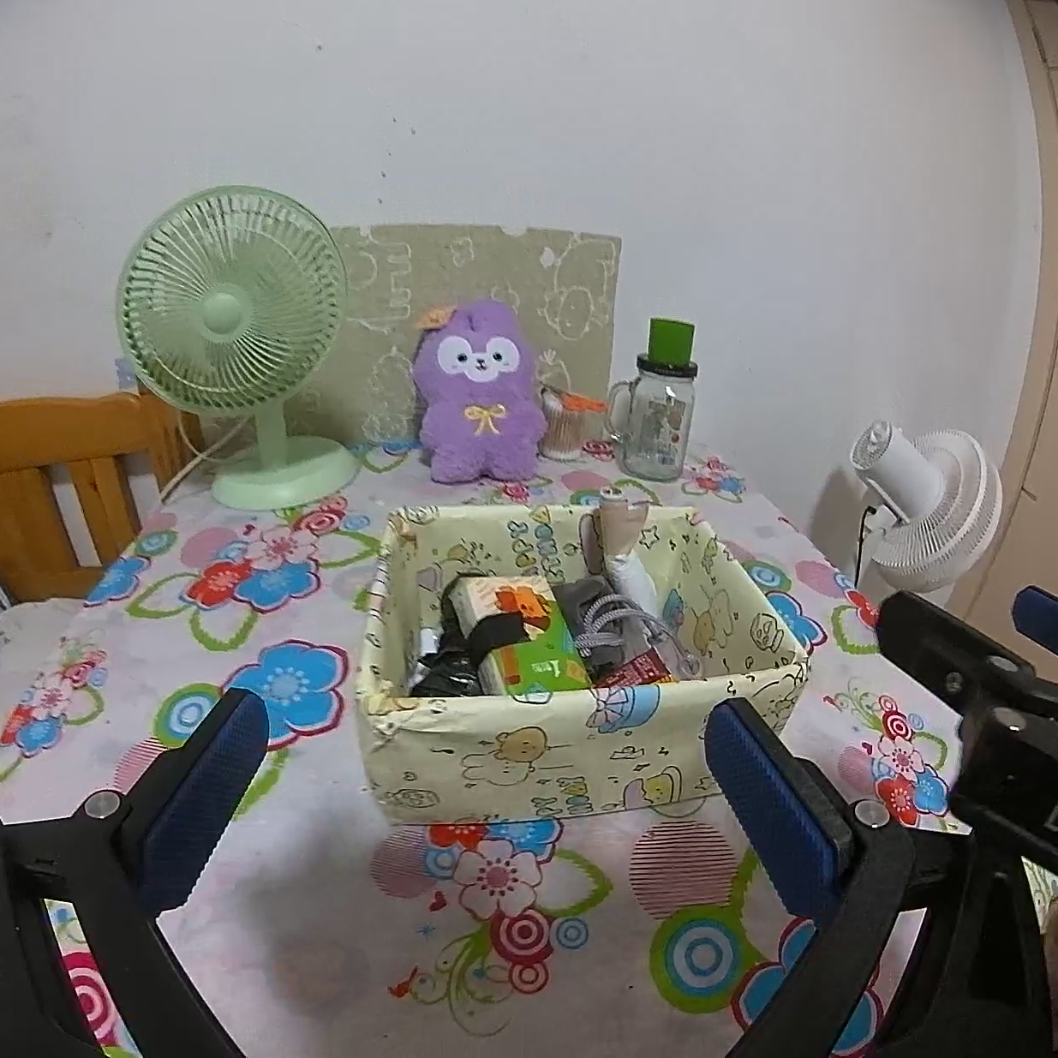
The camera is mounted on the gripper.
> If you push the green desk fan toward the centre of the photo, on which side of it are you, right or left?
(A) left
(B) right
A
> If someone at the camera is told to take the rightmost of the two, which do they pick, the green desk fan or the purple plush toy?
(A) the purple plush toy
(B) the green desk fan
A
